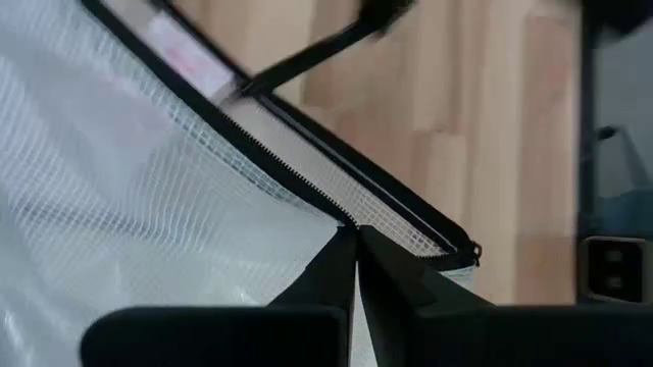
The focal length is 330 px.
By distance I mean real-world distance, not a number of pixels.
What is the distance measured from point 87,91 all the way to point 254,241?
15.6 centimetres

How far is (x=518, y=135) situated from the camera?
265 millimetres

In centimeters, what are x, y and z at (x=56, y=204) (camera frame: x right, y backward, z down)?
(-18.0, -21.6, 1.2)

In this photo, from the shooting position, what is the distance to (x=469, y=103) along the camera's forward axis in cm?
26.3

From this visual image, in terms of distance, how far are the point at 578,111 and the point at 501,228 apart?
0.124 meters

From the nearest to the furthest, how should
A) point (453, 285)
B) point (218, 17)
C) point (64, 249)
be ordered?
1. point (453, 285)
2. point (64, 249)
3. point (218, 17)

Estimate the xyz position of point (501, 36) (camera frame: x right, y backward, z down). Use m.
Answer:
(0.145, -0.275, -0.126)

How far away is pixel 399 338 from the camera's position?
66mm

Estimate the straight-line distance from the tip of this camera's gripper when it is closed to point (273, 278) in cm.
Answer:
13.6

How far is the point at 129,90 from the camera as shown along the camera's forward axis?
23.1 cm

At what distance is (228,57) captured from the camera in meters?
0.243

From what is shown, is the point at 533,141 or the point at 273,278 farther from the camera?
the point at 533,141

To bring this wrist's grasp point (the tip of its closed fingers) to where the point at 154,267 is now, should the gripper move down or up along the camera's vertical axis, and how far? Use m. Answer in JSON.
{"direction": "down", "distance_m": 0.035}

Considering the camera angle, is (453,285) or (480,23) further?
(480,23)

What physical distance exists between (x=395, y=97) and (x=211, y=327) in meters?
0.245

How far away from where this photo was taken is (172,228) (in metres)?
0.225

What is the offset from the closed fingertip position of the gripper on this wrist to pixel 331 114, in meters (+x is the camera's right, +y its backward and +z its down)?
(-0.009, -0.138, -0.073)

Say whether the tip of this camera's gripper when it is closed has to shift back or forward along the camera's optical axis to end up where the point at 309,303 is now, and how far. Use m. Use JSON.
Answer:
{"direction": "back", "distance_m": 0.051}

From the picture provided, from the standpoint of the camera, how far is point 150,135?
0.229m

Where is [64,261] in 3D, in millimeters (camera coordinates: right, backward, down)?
(-172, -212, 49)

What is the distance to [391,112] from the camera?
0.832 feet

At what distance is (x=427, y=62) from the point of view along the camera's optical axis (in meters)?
0.263

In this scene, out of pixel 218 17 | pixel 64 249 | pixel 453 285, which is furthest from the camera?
pixel 218 17

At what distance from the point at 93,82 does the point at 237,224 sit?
14.2 centimetres

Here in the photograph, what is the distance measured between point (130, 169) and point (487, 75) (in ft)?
0.920

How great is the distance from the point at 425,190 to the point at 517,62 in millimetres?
138

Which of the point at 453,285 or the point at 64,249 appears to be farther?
the point at 64,249
